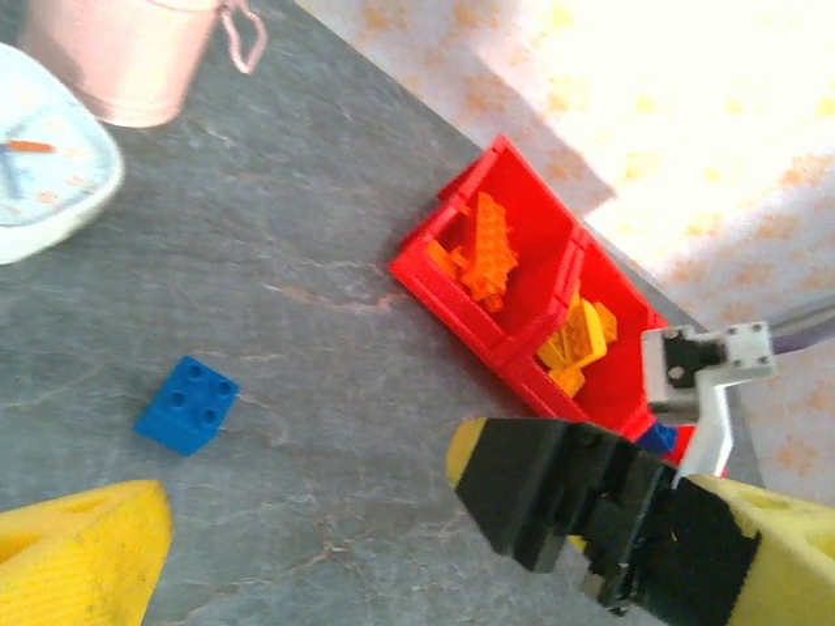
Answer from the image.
In the approach direction, what's the distance between the fingertips and the blue lego at [192, 403]?
12.9 centimeters

What three-part shift, in the hand's frame, reaches the white dial timer?
18.2 centimeters left, 2.6 centimeters up, 19.3 centimeters forward

How far must the fingertips go to be at the pink cup?
30.4 centimeters

Could you tell me how far to the left or right the blue lego at [192, 403] is from the fingers?
10.7 centimeters left

